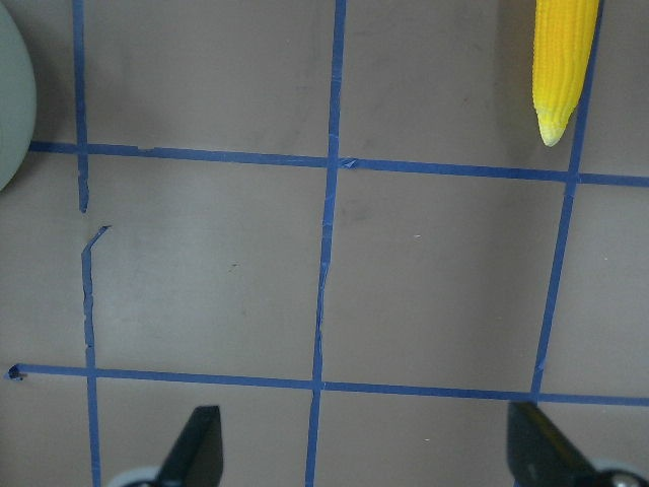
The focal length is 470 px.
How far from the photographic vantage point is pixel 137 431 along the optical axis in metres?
0.52

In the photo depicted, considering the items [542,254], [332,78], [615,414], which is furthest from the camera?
[615,414]

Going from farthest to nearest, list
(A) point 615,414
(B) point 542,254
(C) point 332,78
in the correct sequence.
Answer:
(A) point 615,414
(B) point 542,254
(C) point 332,78

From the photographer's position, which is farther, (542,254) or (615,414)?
(615,414)

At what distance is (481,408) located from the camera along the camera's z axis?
0.51 meters

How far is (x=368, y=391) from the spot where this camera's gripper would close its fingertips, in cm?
36.1

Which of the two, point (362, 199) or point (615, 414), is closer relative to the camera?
point (362, 199)

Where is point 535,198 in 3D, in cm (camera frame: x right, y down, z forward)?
(20.6, -4.6, 46.0)

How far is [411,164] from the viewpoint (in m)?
0.45

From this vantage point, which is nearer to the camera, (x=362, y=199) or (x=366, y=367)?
(x=362, y=199)

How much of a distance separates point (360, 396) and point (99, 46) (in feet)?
1.41

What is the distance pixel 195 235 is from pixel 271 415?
0.693ft

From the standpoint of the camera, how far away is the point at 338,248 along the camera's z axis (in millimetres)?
472

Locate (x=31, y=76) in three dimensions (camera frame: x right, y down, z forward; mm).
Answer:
(-262, -150, 417)

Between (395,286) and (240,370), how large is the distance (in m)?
0.19

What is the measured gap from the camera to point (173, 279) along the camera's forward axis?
1.573 feet

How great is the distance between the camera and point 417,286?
480 mm

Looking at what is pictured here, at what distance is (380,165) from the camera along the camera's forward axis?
45.4cm

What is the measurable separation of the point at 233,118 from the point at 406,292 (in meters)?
0.24

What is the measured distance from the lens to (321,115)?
1.456ft

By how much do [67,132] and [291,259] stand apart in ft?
0.81

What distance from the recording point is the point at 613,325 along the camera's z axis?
0.49m

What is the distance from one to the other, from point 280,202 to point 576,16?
0.30m

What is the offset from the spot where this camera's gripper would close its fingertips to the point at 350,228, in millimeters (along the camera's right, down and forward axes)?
(12, -74, 307)

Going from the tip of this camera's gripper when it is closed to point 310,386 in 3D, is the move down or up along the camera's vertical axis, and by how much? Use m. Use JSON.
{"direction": "down", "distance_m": 0.093}

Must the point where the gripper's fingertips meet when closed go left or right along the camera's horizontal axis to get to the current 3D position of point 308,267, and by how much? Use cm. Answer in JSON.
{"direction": "left", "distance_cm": 2.9}

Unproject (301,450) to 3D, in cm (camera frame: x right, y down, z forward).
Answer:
(-2.7, 22.8, 52.1)
